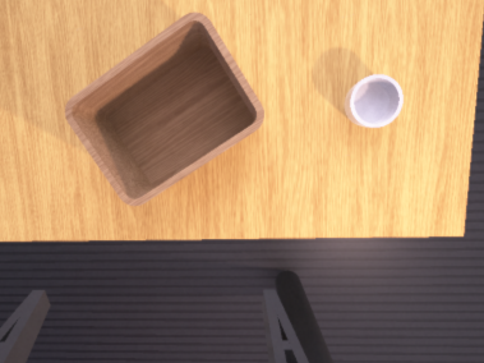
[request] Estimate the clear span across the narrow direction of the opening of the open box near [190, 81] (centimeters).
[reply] 11
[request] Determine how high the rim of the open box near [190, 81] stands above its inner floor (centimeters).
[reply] 10
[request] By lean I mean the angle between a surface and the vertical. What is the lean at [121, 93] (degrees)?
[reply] 0
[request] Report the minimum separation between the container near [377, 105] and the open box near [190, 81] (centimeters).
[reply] 10
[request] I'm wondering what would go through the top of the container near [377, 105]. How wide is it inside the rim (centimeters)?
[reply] 5
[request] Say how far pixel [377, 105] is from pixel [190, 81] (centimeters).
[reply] 23
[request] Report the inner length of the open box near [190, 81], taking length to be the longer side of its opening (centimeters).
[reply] 16
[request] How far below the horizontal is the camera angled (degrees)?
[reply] 83
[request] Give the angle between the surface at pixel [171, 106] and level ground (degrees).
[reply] 0
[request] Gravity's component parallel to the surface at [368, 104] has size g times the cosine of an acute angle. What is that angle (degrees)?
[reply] 90
